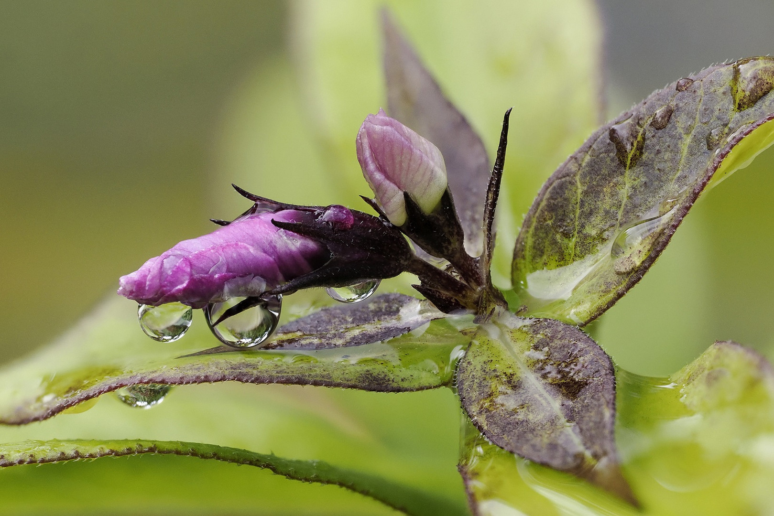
Q: From the camera, how far is the pink flower bud at (227, 263)? (Unit: mm) No need to be exact.
A: 39
Q: From the camera, how far is the water droplet at (245, 322)? (Unit: mm) No need to be exact.
A: 43
Q: From the camera, how far is the purple tinged leaf at (351, 323)? (Unit: mm) No need to be exact.
A: 47
Q: From the camera, how far is the spot at pixel (513, 51)? (Unit: mm) No need to be exact.
A: 65
Q: From the camera, how far is the spot at pixel (605, 386)? (Unit: mm) No need to be exact.
A: 38
